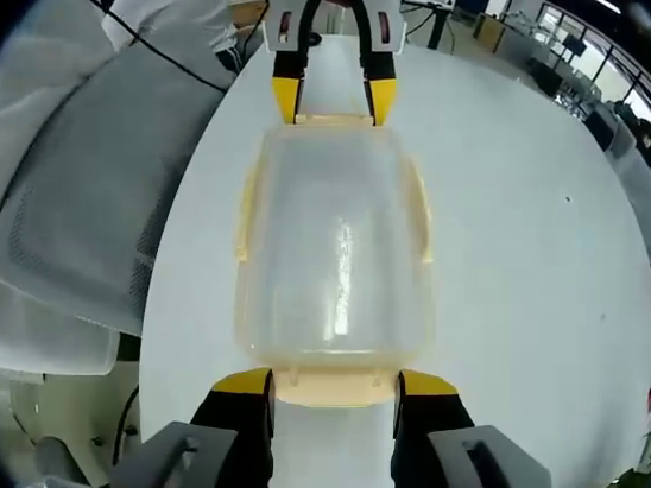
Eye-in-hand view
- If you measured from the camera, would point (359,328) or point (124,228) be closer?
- point (359,328)
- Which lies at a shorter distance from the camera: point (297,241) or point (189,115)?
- point (297,241)
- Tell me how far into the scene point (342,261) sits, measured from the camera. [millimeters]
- 196mm
